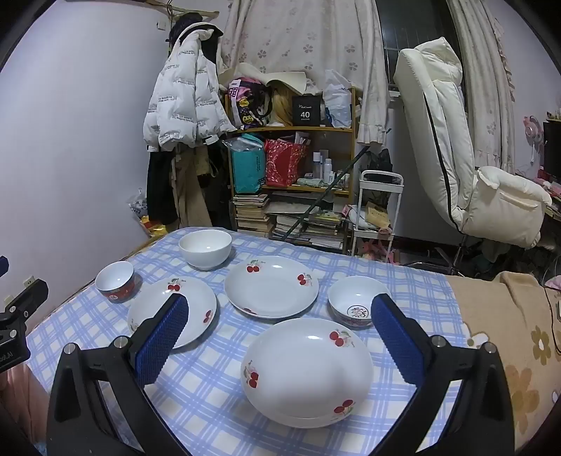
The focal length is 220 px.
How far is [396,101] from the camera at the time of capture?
956 millimetres

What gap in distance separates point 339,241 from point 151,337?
120.8 cm

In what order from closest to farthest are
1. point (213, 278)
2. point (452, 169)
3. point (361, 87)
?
point (213, 278)
point (452, 169)
point (361, 87)

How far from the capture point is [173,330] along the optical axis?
0.272 ft

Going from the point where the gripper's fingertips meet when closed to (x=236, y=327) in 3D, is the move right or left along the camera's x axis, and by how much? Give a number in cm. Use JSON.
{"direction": "left", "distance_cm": 7.8}

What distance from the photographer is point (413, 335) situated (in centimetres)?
6.5

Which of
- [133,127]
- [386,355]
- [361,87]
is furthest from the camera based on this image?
[133,127]

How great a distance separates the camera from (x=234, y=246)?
1.996ft

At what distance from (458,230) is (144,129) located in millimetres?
1470

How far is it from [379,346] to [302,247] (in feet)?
1.17

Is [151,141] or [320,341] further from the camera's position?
[151,141]

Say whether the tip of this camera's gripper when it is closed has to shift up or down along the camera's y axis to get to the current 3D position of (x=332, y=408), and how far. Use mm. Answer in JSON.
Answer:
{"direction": "down", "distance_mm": 201}

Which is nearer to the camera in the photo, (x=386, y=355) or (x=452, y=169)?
(x=386, y=355)

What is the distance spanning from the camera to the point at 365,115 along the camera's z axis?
0.83 metres

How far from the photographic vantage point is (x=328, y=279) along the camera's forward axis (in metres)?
0.47

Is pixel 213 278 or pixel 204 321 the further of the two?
pixel 213 278

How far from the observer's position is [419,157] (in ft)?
2.57

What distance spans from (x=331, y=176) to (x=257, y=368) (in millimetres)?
1057

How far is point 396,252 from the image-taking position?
127.6 cm

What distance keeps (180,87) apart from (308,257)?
0.96 m

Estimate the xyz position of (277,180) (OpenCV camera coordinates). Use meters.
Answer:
(-0.013, -0.285, 1.157)

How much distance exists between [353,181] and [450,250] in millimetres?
923

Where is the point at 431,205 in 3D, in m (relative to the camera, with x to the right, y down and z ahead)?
(1.000, -0.178, 1.162)

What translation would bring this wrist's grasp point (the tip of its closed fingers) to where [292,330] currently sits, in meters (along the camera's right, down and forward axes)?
(0.019, 0.124, 0.201)

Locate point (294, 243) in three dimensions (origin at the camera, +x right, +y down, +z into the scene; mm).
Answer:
(89, 63, 1298)

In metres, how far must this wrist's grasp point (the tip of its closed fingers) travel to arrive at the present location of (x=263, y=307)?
0.29

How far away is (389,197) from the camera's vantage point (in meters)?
1.07
